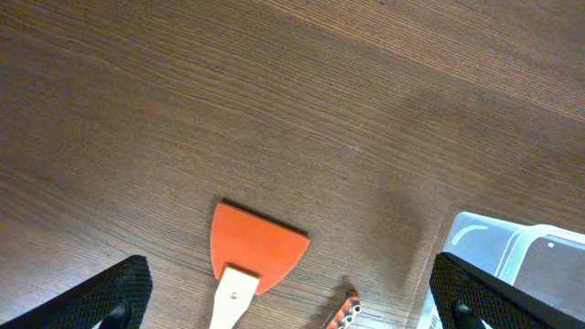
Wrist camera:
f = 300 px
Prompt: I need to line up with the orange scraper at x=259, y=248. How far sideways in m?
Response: Left: 0.034 m

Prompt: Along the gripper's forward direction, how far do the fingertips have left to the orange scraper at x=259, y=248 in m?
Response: 0.155 m

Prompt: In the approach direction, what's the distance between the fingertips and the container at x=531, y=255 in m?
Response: 0.163 m

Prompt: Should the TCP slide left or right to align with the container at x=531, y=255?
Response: Right

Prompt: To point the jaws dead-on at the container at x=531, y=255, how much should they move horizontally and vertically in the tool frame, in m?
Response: Right: 0.247 m; down: 0.146 m

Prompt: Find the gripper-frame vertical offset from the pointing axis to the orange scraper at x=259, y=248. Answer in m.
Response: Down: 0.129 m

